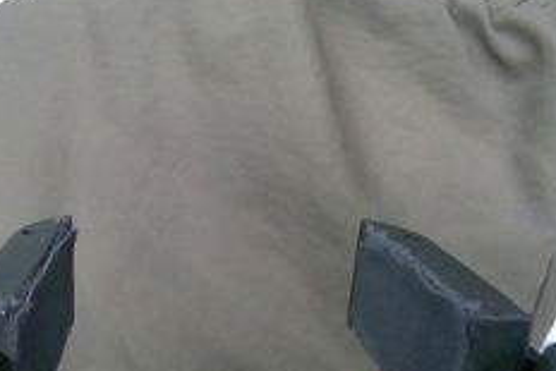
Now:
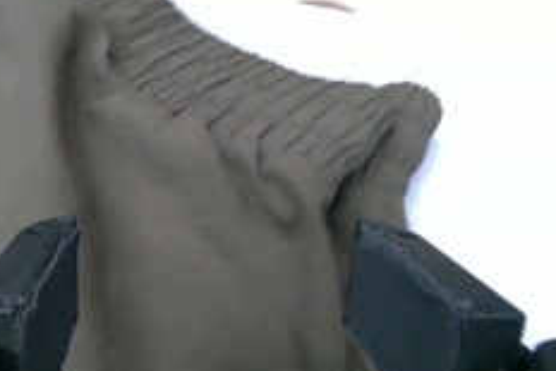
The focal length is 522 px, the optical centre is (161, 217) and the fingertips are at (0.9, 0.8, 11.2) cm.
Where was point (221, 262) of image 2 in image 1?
[441, 103]
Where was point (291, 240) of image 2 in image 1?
[519, 82]
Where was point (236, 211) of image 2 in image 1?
[459, 57]
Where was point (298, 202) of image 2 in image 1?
[536, 43]
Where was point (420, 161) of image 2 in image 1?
out of view
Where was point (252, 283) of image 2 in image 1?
[475, 121]
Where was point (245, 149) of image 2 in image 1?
[476, 3]
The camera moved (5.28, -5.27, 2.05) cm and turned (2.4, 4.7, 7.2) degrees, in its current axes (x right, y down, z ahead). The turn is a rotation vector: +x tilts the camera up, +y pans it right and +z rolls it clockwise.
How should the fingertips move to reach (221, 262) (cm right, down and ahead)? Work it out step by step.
Match in image 1: (441, 103)
Lens distortion: small
Without the rotation = (441, 103) rotated by (-2.4, -4.7, -7.2) degrees = (372, 100)
Shift in y = 100 − 262 = -162 px
Pixels from centre = 100 − 217 = -117 px
Depth = (focal length × move down − pixels from centre × move ahead) / shift = (522 × (-5.27) − (-117) × 2.05) / (-162) = (-2750.94 − (-239.85)) / (-162) = -2511.09 / (-162) = 15.5 cm
Right of the camera = (x − centre x) × depth / focal length = (221 − 161) × 15.5 / 522 = 1.8 cm
Down from the camera = (y − centre y) × depth / focal length = (262 − 217) × 15.5 / 522 = 1.3 cm
From the fingertips = (right, down, depth) − fingertips = (1.8, 1.3, 15.5) − (0.9, 0.8, 11.2) = (0.9, 0.5, 4.3) cm
Between the fingers? no
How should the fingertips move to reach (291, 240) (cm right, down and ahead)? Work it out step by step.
Match in image 1: (519, 82)
Lens distortion: small
Without the rotation = (519, 82) rotated by (-2.4, -4.7, -7.2) degrees = (439, 73)
Shift in y = 73 − 240 = -167 px
Pixels from centre = 73 − 217 = -144 px
Depth = (focal length × move down − pixels from centre × move ahead) / shift = (522 × (-5.27) − (-144) × 2.05) / (-167) = (-2750.94 − (-295.2)) / (-167) = -2455.74 / (-167) = 14.7 cm
Right of the camera = (x − centre x) × depth / focal length = (291 − 161) × 14.7 / 522 = 3.7 cm
Down from the camera = (y − centre y) × depth / focal length = (240 − 217) × 14.7 / 522 = 0.6 cm
From the fingertips = (right, down, depth) − fingertips = (3.7, 0.6, 14.7) − (0.9, 0.8, 11.2) = (2.8, -0.2, 3.5) cm
Between the fingers? no
